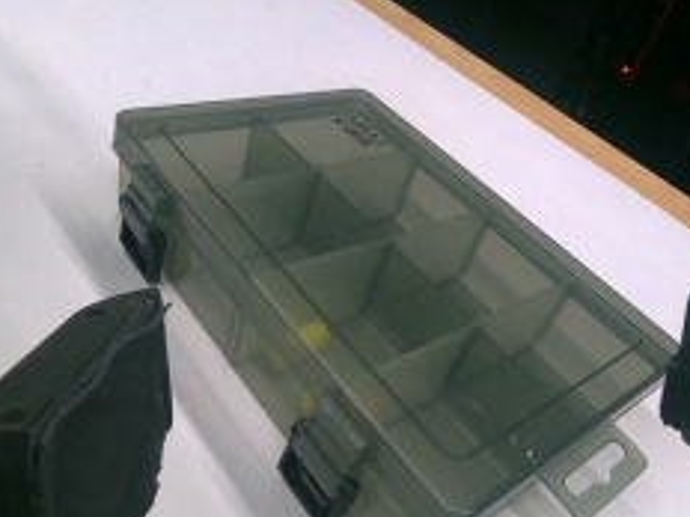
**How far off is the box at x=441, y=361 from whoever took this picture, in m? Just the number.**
0.221

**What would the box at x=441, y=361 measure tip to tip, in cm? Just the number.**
21.5

